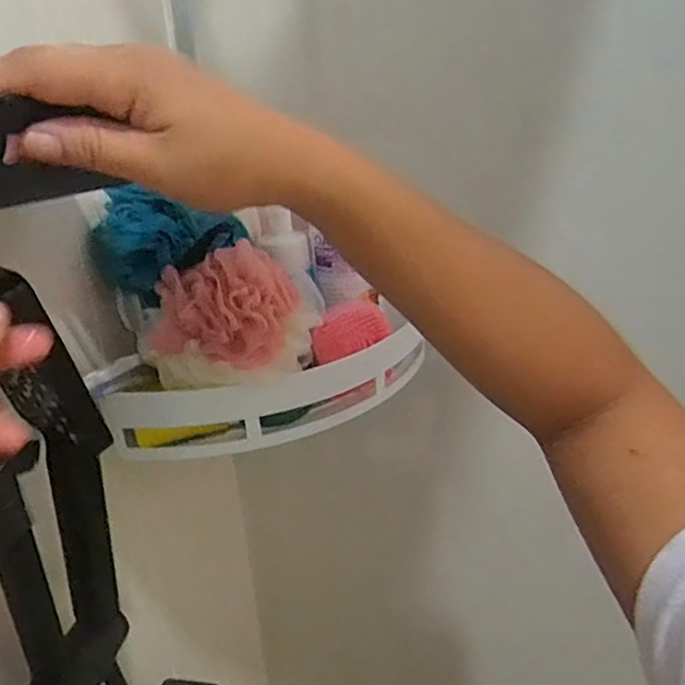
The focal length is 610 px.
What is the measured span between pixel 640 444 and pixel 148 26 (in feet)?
1.727

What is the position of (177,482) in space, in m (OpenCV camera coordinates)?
(-0.239, 0.203, 0.870)

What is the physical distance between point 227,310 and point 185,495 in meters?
0.533

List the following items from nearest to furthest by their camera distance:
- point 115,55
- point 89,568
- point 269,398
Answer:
point 115,55
point 89,568
point 269,398

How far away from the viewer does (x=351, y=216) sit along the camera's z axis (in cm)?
27.7

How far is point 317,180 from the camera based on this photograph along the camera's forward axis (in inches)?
10.36

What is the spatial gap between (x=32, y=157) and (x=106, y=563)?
0.285 metres

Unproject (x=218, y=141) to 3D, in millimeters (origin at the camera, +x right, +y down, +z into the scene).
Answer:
(-49, -80, 242)

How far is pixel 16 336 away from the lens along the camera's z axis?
0.803 feet

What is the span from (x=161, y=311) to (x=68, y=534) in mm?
163

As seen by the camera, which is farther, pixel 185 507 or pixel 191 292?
pixel 185 507

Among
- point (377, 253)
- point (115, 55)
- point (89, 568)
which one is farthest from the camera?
point (89, 568)

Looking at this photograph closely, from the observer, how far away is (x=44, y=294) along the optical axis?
0.446 meters

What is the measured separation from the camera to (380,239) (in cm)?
28.4

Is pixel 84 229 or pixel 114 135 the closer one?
pixel 114 135

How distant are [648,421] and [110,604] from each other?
0.365 meters

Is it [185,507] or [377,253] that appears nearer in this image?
[377,253]

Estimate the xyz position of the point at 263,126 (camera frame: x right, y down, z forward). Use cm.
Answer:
(-3.1, -8.6, 24.3)

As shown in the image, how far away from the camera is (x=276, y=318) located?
435mm

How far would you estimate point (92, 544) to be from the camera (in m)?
0.400

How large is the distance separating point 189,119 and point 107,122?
34 mm

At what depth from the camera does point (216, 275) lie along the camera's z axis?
1.398 ft

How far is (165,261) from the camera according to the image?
45.2cm
